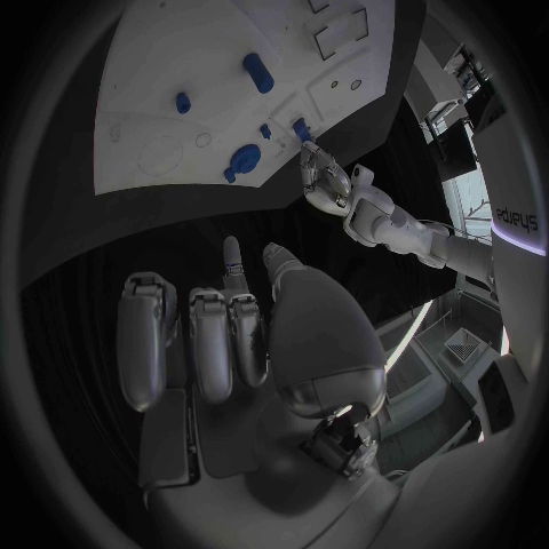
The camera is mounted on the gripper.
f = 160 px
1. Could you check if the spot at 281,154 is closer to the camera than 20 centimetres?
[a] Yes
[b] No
b
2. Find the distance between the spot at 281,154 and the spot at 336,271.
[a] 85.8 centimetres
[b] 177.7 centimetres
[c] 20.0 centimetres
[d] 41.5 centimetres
a
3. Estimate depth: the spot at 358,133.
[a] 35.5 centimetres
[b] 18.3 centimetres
a
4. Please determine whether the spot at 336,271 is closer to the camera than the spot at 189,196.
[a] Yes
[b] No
b
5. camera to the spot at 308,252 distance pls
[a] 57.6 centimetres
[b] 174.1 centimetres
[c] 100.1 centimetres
c
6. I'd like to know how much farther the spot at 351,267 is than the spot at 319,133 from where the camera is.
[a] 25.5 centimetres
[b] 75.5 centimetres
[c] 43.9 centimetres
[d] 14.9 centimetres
b
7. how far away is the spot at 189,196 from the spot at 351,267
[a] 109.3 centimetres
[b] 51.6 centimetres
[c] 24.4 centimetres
a
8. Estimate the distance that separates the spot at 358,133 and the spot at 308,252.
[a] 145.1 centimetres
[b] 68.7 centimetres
b
